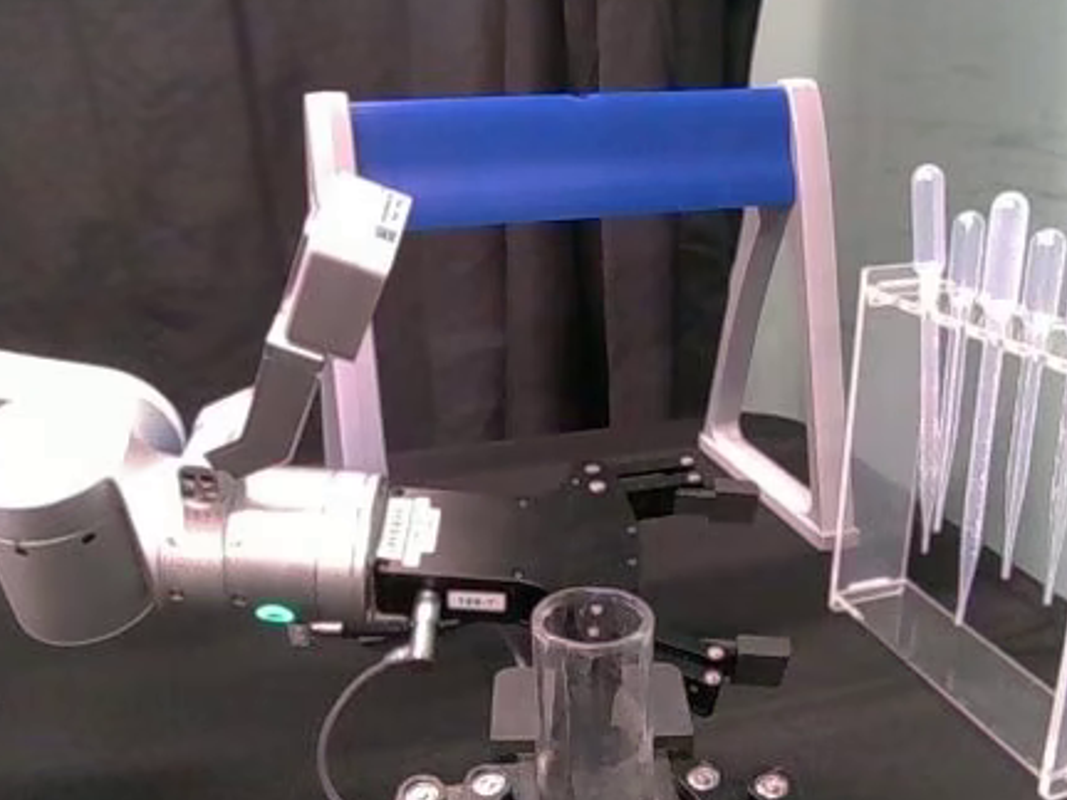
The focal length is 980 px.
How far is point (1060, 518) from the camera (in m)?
0.421
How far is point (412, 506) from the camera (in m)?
0.373
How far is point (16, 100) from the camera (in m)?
1.145
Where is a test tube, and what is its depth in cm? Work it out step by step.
Position in the image: (595, 721)
Edges: (537, 743), (651, 740)
Span in pixels = √((651 - 537)² + (743 - 740)²) = 114 px
True span ≈ 1.7 cm
Depth = focal length · true span / span in pixels = 980 · 1.7 / 114 = 14.6 cm
